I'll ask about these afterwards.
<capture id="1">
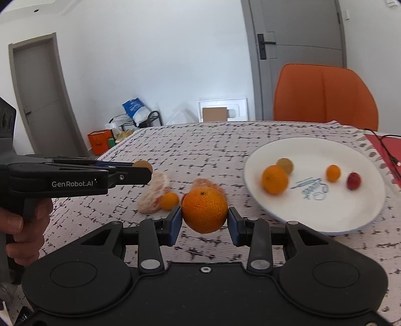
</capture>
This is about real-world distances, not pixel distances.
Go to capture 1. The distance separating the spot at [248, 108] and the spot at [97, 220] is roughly 163.2 centimeters.
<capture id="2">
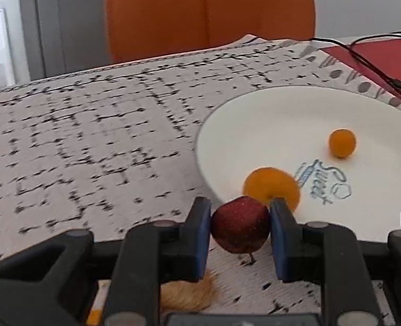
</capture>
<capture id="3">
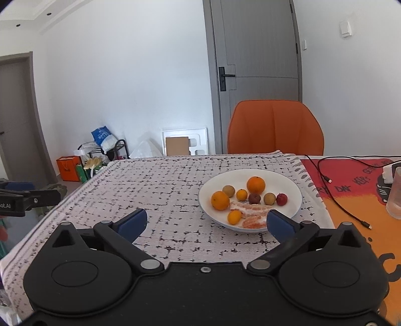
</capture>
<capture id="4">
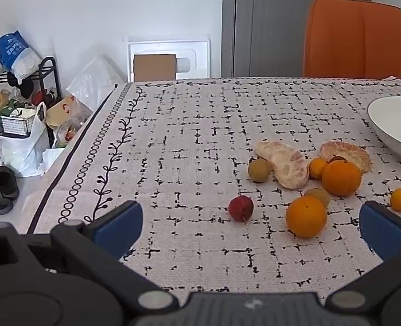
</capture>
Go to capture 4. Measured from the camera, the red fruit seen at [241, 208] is 31.0 centimeters away.
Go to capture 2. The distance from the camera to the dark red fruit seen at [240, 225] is 13.4 centimeters.
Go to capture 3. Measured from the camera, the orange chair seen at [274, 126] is 85.4 centimeters away.
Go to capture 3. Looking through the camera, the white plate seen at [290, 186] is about 36.7 centimeters away.
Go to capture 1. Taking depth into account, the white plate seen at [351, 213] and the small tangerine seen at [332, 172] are 7.3 centimeters apart.
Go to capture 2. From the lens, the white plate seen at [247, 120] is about 33.6 centimeters away.
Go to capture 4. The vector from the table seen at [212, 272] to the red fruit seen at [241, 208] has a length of 7.2 centimeters.
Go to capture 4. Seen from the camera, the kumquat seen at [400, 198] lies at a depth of 30.0 centimeters.
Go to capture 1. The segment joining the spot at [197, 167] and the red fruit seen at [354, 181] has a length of 25.9 centimeters.
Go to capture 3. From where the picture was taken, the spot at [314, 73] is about 120.9 centimeters away.
